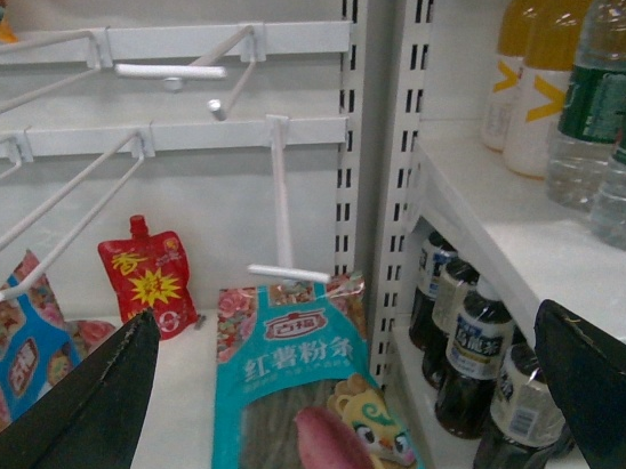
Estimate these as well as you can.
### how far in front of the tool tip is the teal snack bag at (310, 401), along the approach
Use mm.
224

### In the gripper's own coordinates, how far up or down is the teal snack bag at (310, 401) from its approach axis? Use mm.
down: 303

